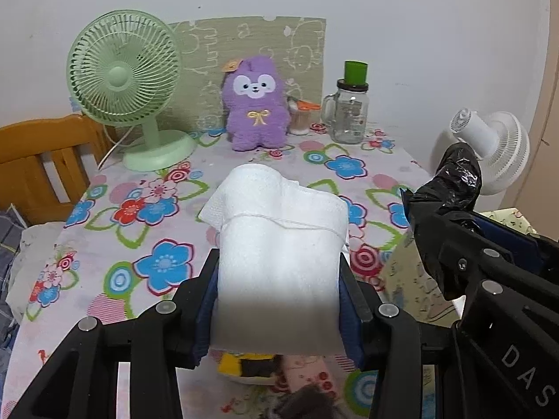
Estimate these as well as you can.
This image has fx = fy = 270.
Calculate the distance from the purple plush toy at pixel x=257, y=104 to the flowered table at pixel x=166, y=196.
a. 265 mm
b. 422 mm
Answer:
a. 265 mm
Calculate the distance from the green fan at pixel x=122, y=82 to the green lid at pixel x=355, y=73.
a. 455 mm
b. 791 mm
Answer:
a. 455 mm
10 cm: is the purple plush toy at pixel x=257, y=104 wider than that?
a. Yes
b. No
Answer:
a. Yes
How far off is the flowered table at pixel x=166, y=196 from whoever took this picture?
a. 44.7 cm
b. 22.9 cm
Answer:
a. 44.7 cm
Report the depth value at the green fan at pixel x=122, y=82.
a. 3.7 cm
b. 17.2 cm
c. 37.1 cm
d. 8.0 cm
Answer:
c. 37.1 cm
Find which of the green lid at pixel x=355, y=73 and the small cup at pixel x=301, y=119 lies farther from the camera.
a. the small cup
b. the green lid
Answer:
a. the small cup
